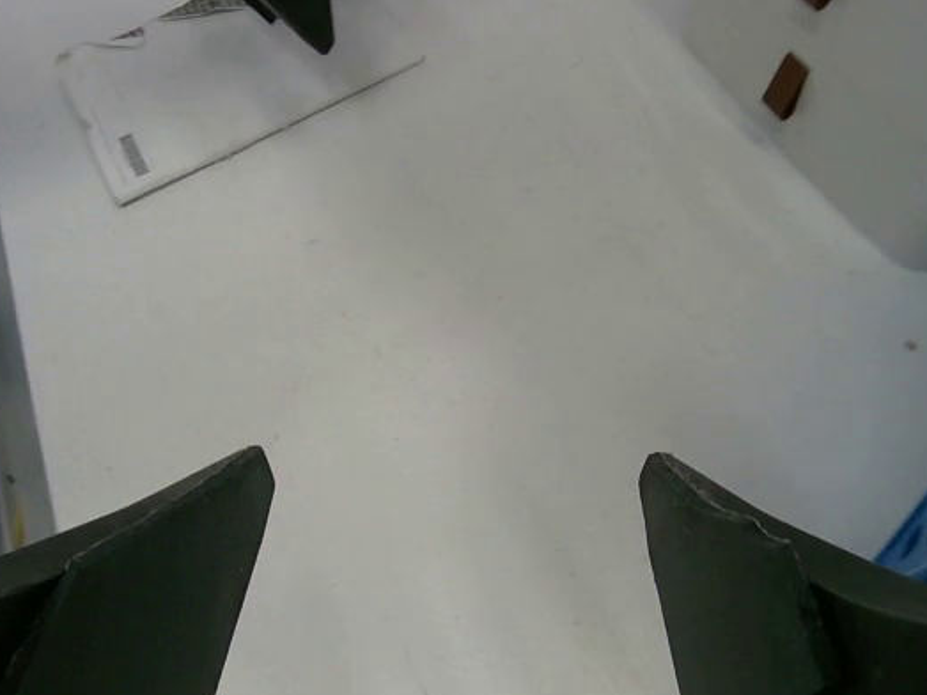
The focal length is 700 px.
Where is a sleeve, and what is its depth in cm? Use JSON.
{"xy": [217, 89], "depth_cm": 55.0}
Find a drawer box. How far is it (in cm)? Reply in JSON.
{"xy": [910, 98], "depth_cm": 35.6}
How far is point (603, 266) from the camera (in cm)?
43.8
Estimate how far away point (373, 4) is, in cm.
58.2
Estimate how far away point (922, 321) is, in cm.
39.8
